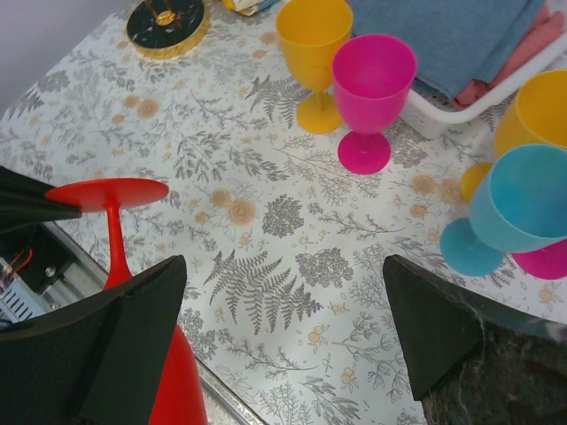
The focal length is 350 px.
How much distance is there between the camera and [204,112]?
1.844 feet

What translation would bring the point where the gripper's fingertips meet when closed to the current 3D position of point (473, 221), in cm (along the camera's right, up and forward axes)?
(18.3, 1.3, 18.6)

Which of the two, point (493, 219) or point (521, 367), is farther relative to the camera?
point (493, 219)

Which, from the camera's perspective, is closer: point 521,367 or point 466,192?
point 521,367

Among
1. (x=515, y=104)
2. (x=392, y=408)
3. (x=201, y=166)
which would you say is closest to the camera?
(x=515, y=104)

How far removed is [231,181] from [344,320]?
249mm

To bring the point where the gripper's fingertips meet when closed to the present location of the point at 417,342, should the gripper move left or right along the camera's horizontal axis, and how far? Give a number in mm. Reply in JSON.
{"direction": "right", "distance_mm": 43}

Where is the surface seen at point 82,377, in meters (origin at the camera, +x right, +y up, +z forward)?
(-0.044, -0.035, 0.075)

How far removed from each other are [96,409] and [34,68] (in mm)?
823

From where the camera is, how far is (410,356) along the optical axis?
0.389ft

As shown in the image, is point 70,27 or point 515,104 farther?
point 70,27

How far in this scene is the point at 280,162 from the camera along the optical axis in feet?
1.671

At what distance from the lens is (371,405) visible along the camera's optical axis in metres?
0.382

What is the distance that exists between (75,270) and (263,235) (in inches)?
10.93

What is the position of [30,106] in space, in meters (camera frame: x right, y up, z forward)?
(-0.467, 0.201, 0.625)

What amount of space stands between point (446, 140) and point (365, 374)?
0.330 meters

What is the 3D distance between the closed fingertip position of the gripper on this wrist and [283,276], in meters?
0.304

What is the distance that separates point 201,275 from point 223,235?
2.41 inches

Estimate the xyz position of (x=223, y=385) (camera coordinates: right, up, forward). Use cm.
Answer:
(-7.5, -20.2, 41.1)

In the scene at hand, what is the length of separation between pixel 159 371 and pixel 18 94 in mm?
798

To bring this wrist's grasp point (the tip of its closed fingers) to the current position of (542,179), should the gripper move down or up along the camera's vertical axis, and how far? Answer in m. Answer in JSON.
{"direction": "up", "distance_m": 0.052}

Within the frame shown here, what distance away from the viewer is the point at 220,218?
1.609 feet

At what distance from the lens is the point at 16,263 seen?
50.1 centimetres

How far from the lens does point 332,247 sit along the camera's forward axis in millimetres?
453

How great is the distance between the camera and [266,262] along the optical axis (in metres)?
0.458

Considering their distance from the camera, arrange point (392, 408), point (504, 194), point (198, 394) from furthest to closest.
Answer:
point (392, 408) → point (504, 194) → point (198, 394)

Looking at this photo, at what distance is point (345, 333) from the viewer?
0.413 metres
